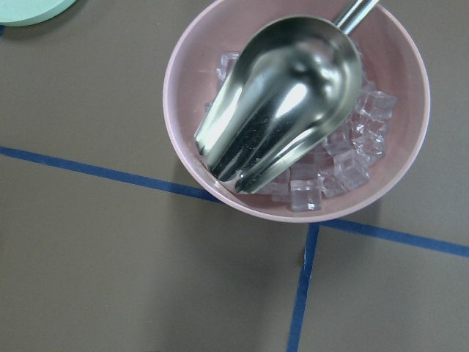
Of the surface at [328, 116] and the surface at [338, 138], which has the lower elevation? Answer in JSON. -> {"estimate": "surface at [338, 138]"}
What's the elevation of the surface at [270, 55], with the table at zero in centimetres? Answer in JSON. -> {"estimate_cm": 9.1}
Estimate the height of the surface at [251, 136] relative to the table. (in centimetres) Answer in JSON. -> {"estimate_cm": 7.1}
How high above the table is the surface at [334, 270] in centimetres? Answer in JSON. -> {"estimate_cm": 0.0}
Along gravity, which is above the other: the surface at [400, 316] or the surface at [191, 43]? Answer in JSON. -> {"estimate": "surface at [191, 43]"}
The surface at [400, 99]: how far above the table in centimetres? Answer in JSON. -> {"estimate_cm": 6.5}
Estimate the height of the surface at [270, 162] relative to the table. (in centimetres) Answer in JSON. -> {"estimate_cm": 7.0}
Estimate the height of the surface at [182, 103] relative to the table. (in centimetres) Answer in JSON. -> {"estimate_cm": 7.2}
